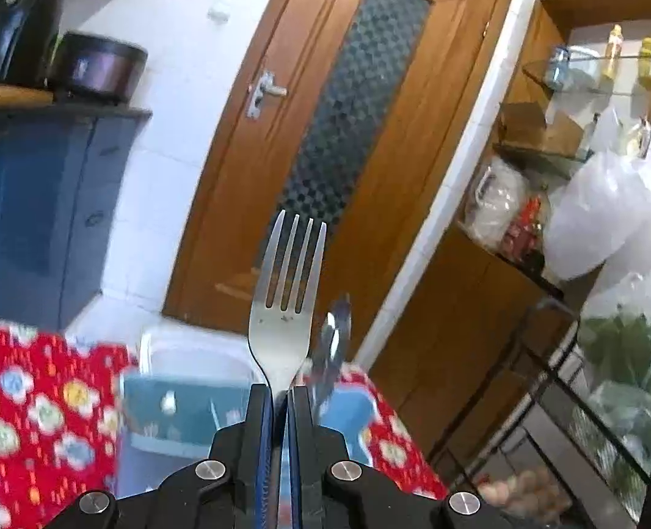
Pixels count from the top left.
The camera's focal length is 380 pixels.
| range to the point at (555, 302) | 52 cm |
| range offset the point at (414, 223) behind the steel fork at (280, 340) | 138 cm |
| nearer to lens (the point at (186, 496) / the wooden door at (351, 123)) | The point at (186, 496) |
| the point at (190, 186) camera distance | 134 cm |
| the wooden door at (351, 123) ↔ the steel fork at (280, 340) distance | 134 cm |
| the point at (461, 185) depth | 141 cm |
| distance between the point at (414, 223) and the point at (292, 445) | 148 cm |
